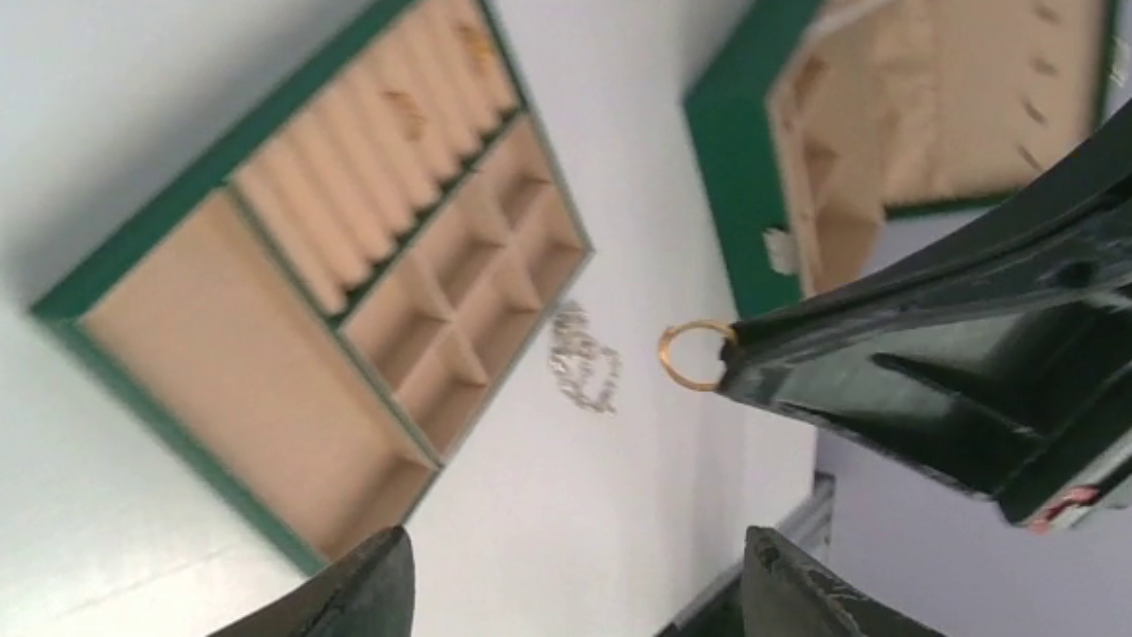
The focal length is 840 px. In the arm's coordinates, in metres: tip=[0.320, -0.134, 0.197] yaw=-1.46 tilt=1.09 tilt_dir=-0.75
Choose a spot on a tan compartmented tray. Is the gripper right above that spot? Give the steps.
Tan compartmented tray: pixel (320, 310)
Where the gripper would land: (63, 409)
Gap right in the picture ≈ 0.082 m
Gap up in the picture ≈ 0.023 m
Picture right, in the arm's axes = (cos(yaw), sin(yaw)) = (cos(-1.46), sin(-1.46)) = (0.111, -0.994)
Picture up, in the arm's axes = (-sin(yaw), cos(yaw)) = (0.994, 0.111)
Move = gap right × picture right + gap up × picture up = 0.082 × (0.111, -0.994) + 0.023 × (0.994, 0.111) = (0.032, -0.079) m
New position = tip + move = (0.320, -0.134) + (0.032, -0.079) = (0.352, -0.213) m
Distance to move = √(0.032² + (-0.079)²) = 0.085 m
Lined up (within 0.02 m)? 0.085 ≥ 0.02, so no
